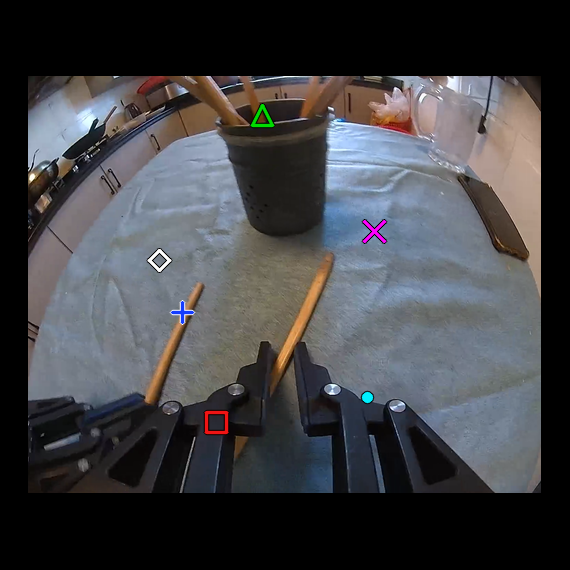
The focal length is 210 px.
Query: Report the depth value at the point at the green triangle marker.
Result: Somewhere near 130 mm.
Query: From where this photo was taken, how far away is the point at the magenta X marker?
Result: The depth is 171 mm.
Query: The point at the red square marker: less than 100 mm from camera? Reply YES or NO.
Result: YES
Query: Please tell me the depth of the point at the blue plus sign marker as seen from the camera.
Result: 146 mm, roughly.
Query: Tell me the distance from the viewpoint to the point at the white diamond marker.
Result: Roughly 180 mm from the viewpoint.
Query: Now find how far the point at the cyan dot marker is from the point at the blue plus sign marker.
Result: 140 mm or so.
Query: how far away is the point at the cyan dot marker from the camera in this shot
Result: It's roughly 106 mm from the lens.
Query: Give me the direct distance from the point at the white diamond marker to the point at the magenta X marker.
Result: 200 mm or so.
